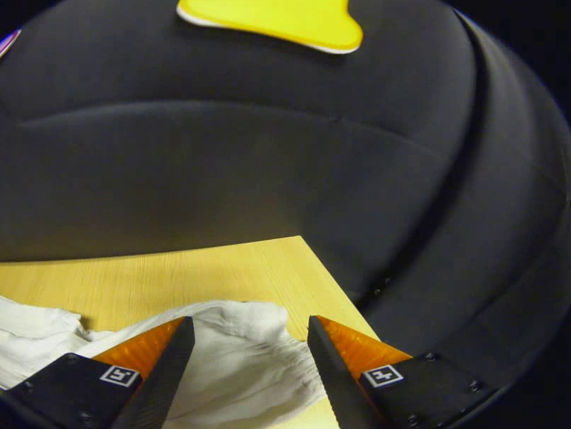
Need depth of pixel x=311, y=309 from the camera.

25.2 centimeters

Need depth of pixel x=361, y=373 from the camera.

7.3 centimeters

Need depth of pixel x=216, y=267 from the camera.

29.3 centimeters

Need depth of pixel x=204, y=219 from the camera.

28.2 centimeters

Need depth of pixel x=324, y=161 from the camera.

29.1 centimeters

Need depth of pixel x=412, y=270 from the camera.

37.0 centimeters

